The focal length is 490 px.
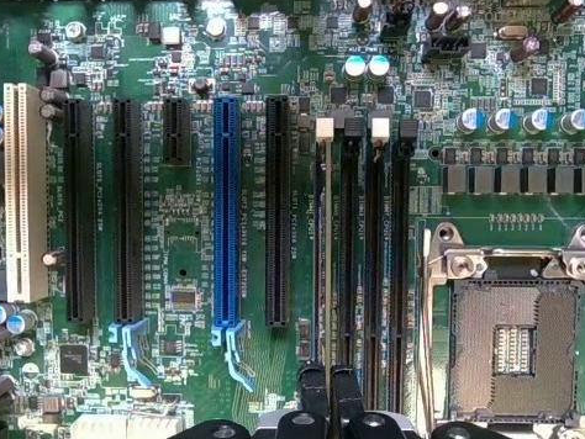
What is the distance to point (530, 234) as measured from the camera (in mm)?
195

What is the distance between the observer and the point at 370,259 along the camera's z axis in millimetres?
194

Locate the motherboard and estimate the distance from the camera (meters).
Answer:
(188, 202), 0.199 meters

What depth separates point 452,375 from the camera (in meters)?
0.20

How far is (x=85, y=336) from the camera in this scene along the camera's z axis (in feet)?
0.66

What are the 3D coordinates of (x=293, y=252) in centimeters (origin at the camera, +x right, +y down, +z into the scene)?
(0.0, 1.3, 19.8)

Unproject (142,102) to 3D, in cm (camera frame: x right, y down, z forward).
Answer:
(-6.2, -4.8, 20.0)

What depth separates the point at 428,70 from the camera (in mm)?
196

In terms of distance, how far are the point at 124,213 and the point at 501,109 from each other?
15.7 centimetres

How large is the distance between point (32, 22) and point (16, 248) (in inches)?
3.69

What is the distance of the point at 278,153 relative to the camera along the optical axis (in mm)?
193

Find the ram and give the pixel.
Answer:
(323,250)

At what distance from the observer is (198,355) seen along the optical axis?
20.0cm

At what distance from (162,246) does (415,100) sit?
4.66 inches

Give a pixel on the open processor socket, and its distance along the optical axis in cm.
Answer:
(514, 349), 19.4 cm

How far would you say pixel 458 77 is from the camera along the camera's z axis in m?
0.20

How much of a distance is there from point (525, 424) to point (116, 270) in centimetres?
17.7
